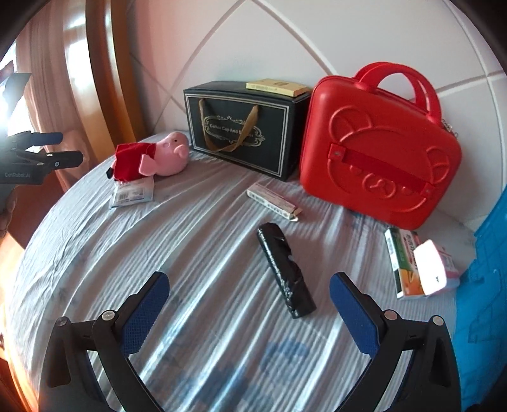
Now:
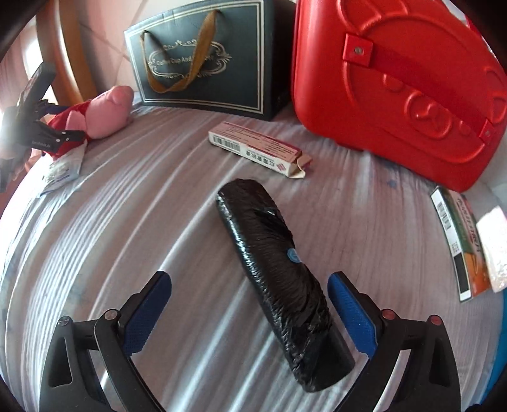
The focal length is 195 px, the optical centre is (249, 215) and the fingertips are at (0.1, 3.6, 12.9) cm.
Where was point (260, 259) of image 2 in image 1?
[276, 258]
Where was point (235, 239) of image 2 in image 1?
[266, 250]
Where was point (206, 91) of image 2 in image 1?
[244, 154]
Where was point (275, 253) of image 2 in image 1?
[283, 256]
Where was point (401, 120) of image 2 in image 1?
[361, 190]
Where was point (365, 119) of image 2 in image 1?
[339, 189]
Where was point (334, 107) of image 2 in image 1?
[321, 182]
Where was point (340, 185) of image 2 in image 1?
[320, 226]
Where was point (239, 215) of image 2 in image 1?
[268, 239]
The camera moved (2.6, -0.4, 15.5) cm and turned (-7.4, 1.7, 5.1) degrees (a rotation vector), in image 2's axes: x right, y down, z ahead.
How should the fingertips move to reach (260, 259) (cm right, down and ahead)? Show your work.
Same point in image 1: (276, 258)
Lens distortion: small
Corrected for the turn = (276, 258) rotated by (7.4, -1.7, -5.1) degrees = (272, 230)
Parallax in y = 230 - 259 = -29 px
Pixels from centre = 230 - 215 = 15 px
Depth = (focal length · move down - pixels from centre · move ahead) / parallax = (195 · (-0.4) - 15 · 15.5) / (-29) = (-78 - 232.5) / (-29) = -310.5 / (-29) = 10.7 cm
Right of the camera = (x - centre x) · depth / focal length = (260 - 249) · 10.7 / 195 = 0.6 cm
Down from the camera = (y - centre y) · depth / focal length = (259 - 215) · 10.7 / 195 = 2.4 cm
From the fingertips = (right, down, depth) - fingertips = (0.6, 2.4, 10.7) - (0.1, 3.6, 12.9) = (0.5, -1.2, -2.2) cm
Would closing now pinch that exact spot? maybe
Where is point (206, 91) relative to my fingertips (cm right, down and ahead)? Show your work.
Same point in image 1: (244, 154)
Lens distortion: too large to triangulate
Depth ≈ 22.6 cm
Right of the camera ≈ -6.1 cm
Down from the camera ≈ -17.3 cm
From the fingertips = (right, down, depth) - fingertips = (-6.1, -17.3, 22.6) - (0.1, 3.6, 12.9) = (-6.2, -20.9, 9.7) cm
Would closing now pinch that exact spot? no
